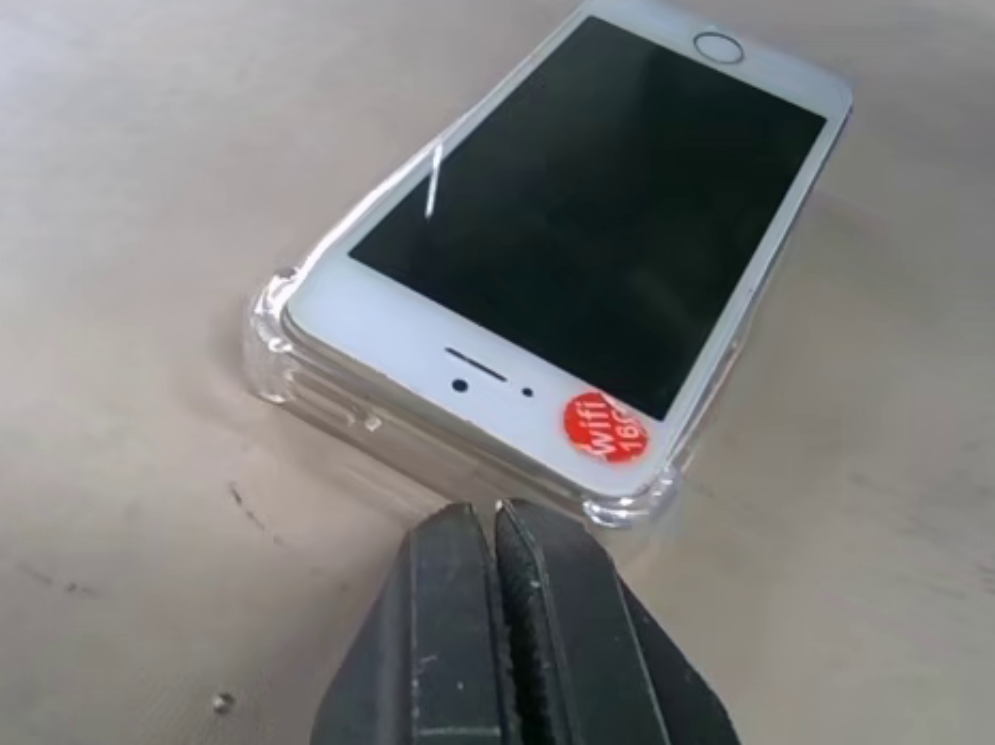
- the red round sticker physical width (millimetres): 11
- the red round sticker depth from viewpoint (millimetres): 105
